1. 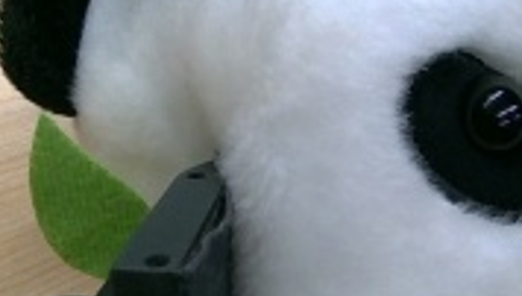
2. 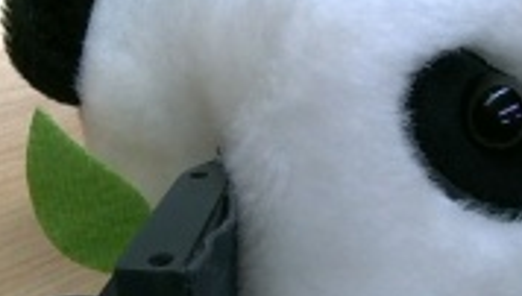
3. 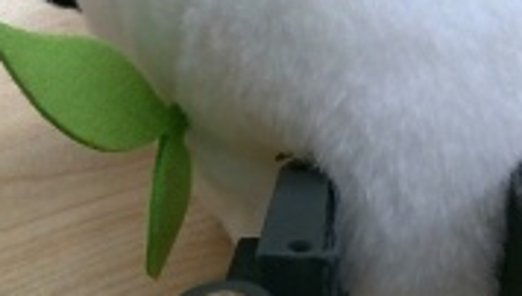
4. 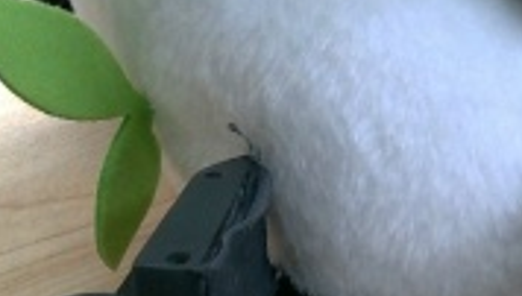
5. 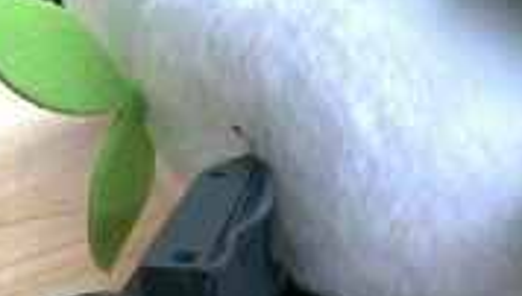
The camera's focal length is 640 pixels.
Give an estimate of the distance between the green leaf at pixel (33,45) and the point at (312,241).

about 5.5 centimetres

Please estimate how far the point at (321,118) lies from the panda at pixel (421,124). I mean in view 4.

about 1.6 centimetres

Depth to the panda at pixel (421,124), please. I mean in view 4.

about 10.1 centimetres

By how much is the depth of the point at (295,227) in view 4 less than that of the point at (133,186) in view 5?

2.6 centimetres

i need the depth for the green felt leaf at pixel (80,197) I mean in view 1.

about 14.2 centimetres

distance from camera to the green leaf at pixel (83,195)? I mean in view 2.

about 13.3 centimetres

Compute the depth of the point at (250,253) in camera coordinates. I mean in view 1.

about 9.2 centimetres

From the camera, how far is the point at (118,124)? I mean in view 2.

about 12.5 centimetres

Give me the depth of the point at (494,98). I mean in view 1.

about 8.8 centimetres

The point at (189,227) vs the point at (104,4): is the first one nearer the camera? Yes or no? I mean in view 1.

yes

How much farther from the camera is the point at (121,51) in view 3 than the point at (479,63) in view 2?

2.6 centimetres

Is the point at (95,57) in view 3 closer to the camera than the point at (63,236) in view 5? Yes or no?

yes

